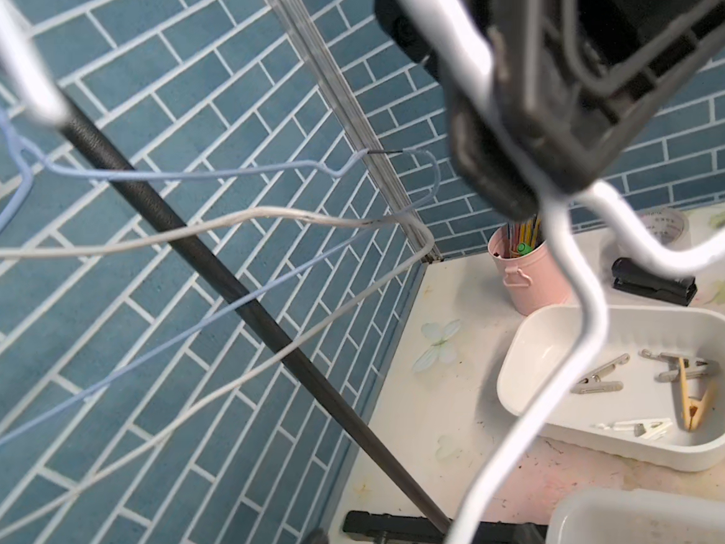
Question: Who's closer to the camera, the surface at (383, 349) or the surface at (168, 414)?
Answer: the surface at (168, 414)

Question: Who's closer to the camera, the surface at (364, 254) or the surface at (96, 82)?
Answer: the surface at (96, 82)

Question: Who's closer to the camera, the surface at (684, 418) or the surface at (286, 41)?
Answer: the surface at (684, 418)

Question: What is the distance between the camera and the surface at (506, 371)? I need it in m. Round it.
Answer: 0.49 m

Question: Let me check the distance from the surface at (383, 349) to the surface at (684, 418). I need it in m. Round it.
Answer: 0.47 m

